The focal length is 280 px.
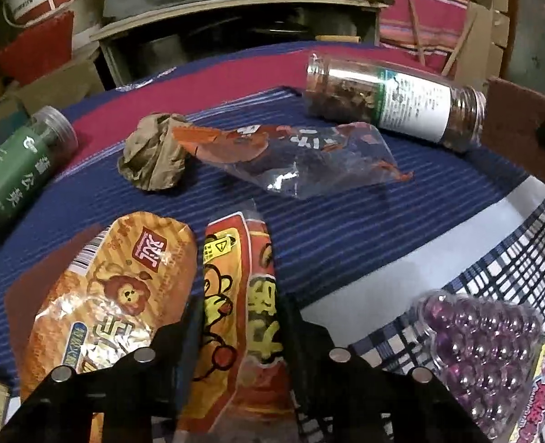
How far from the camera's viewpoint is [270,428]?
80 mm

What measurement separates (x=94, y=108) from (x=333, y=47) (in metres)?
0.306

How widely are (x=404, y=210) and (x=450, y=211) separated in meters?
0.037

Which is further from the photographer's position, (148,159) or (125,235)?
(148,159)

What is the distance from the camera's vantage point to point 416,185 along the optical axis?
16.9 centimetres

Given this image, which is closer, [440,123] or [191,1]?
[440,123]

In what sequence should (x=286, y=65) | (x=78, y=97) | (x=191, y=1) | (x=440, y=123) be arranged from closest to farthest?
(x=440, y=123) < (x=286, y=65) < (x=78, y=97) < (x=191, y=1)

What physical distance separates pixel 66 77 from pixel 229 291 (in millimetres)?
581

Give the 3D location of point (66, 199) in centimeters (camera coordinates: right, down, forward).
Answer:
(-15.5, -1.9, 17.1)

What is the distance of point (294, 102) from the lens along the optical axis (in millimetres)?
235

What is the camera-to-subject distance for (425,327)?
0.353 feet

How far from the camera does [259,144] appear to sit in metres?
0.124

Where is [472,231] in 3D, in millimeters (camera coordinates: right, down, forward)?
(127, 4, 145)

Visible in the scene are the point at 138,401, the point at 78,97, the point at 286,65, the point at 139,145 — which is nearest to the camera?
the point at 138,401

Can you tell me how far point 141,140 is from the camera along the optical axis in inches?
5.77

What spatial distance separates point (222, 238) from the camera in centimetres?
13.0

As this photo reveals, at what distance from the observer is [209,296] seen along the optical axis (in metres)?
0.112

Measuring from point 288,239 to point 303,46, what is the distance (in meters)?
0.291

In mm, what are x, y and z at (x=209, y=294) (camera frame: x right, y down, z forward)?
(-26, 31, 113)

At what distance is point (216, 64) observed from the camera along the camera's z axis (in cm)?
28.4

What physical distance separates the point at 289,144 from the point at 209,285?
0.242ft

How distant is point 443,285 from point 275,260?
0.090 metres
